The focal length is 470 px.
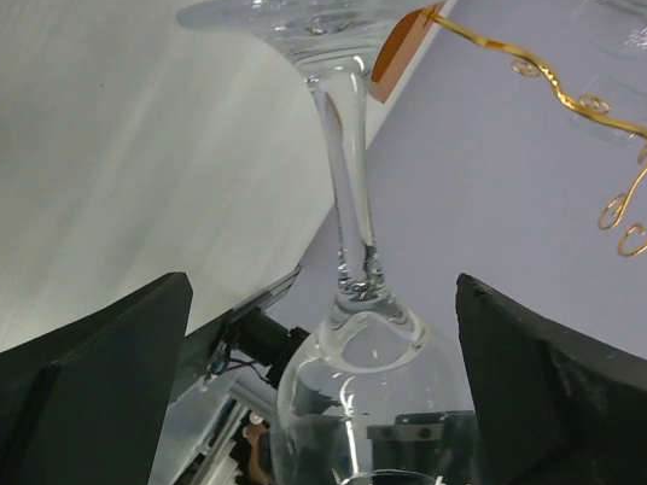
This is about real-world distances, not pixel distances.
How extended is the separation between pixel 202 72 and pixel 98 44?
70mm

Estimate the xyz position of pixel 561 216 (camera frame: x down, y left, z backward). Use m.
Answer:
(-0.048, -0.444, -0.879)

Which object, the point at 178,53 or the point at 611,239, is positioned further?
the point at 611,239

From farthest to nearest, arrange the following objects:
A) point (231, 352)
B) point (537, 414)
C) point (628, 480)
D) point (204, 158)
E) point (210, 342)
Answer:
point (231, 352) > point (210, 342) > point (204, 158) > point (537, 414) > point (628, 480)

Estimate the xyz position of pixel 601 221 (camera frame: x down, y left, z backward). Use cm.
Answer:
(-3.8, -50.3, -85.4)

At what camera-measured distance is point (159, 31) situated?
0.173m

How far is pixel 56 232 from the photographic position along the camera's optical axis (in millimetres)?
187

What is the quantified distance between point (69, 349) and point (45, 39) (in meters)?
0.096

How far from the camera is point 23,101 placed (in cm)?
13.7

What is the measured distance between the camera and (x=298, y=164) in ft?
1.571

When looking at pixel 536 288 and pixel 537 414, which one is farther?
pixel 536 288

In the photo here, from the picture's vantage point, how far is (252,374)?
1.012 m

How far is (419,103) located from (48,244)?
32.23 inches

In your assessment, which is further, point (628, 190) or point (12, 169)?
point (628, 190)

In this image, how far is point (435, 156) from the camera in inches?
35.68

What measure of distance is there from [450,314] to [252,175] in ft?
2.174

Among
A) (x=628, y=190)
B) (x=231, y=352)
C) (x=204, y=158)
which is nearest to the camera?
(x=204, y=158)

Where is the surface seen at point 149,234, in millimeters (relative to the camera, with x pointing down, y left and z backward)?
(-4, 98, -264)

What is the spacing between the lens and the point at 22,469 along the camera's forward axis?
0.228 ft

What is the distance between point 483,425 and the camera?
0.123 meters

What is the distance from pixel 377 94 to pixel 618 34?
282 mm

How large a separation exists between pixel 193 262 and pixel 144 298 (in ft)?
0.818

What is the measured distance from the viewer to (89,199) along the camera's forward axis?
0.642 feet
